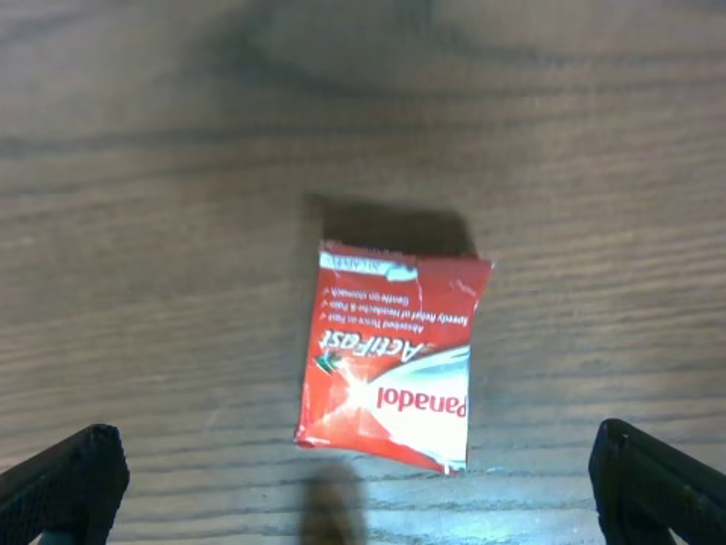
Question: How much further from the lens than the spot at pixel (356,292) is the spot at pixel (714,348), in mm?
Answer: About 32 mm.

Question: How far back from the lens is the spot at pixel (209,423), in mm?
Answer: About 232 mm.

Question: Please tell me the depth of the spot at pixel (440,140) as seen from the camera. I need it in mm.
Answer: About 228 mm.

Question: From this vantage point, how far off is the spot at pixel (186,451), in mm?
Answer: About 232 mm.

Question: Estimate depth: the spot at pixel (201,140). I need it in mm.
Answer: About 231 mm.

